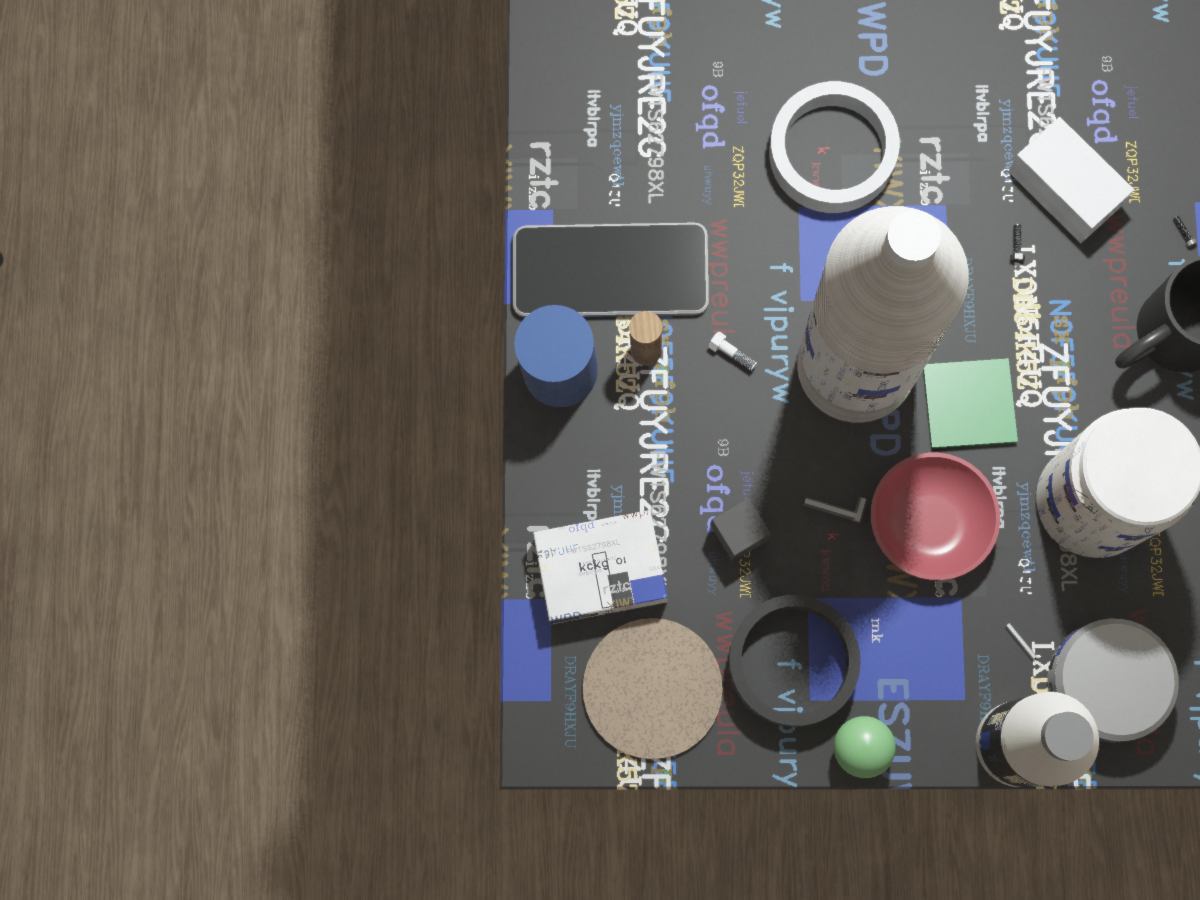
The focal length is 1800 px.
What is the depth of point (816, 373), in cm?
125.7
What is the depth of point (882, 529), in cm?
129.5
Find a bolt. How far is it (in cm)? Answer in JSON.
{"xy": [1185, 231], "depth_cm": 133.9}
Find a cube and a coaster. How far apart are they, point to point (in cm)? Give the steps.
Cube: pixel (740, 529), depth ~ 128.2 cm
Coaster: pixel (652, 688), depth ~ 128.9 cm
Offset across the image ~ 13.0 cm
Depth offset = 128.9 - 128.2 = 0.7 cm
Straight-line distance = sqrt(offset across the image**2 + depth offset**2) = sqrt(13.0**2 + 0.7**2) = 13.0 cm
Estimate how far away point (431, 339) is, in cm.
210.7
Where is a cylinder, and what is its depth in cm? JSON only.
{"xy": [645, 338], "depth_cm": 127.4}
